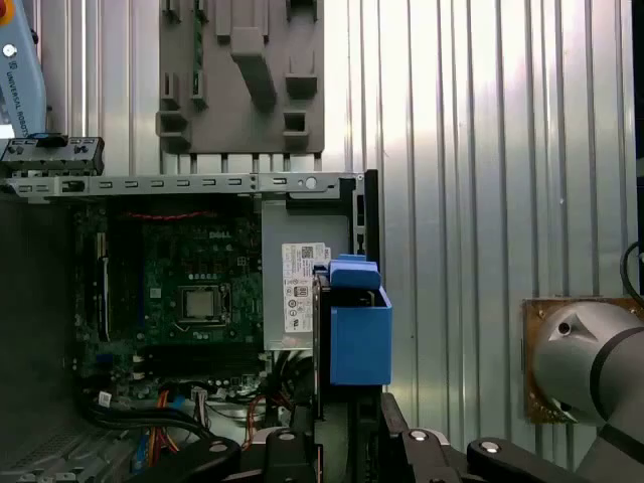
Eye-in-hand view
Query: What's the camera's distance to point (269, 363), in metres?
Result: About 0.481m
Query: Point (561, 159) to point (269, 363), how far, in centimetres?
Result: About 45.6cm
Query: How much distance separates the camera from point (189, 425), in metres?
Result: About 0.428m
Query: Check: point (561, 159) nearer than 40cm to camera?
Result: No
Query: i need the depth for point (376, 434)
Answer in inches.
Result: About 5.0in
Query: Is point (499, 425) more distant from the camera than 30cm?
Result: Yes
